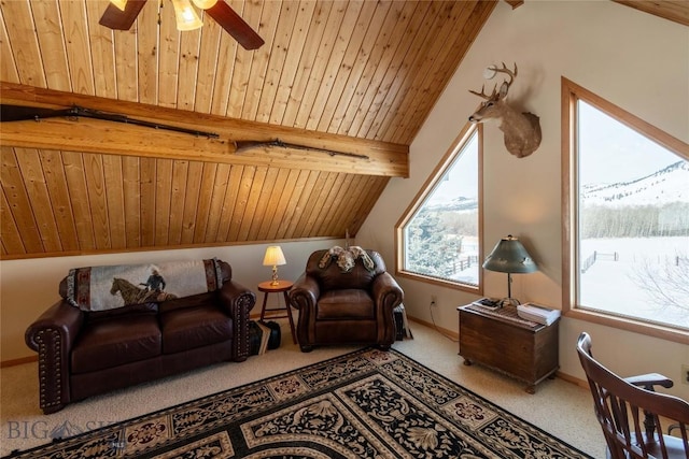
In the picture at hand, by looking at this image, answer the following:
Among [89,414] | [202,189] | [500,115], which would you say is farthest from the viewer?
[202,189]

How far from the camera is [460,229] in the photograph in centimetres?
374

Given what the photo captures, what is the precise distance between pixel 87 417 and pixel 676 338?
4.18 metres

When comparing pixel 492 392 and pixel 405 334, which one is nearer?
pixel 492 392

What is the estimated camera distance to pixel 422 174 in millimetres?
4023

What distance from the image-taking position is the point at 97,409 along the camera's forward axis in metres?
2.42

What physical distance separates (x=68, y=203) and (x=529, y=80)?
14.6ft

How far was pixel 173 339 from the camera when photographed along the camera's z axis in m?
2.76

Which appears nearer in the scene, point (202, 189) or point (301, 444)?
point (301, 444)

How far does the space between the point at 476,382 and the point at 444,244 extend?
1.69m

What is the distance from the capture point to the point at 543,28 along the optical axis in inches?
110

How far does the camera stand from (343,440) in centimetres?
204

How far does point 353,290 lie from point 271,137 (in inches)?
76.0

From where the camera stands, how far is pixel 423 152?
13.1ft

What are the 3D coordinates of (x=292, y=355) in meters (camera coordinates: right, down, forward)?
(-0.54, 1.30, 3.27)

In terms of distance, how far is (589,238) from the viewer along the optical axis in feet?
8.68

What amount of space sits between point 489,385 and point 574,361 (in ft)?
2.42

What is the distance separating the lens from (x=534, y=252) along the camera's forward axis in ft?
9.52

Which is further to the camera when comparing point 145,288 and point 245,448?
point 145,288

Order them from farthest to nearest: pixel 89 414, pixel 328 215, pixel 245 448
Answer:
pixel 328 215 > pixel 89 414 > pixel 245 448

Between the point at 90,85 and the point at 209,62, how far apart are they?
0.89 metres

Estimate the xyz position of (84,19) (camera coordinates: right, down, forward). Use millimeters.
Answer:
(-1742, -1407, 2121)

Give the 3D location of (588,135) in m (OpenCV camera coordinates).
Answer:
(2.02, -0.78, 2.63)
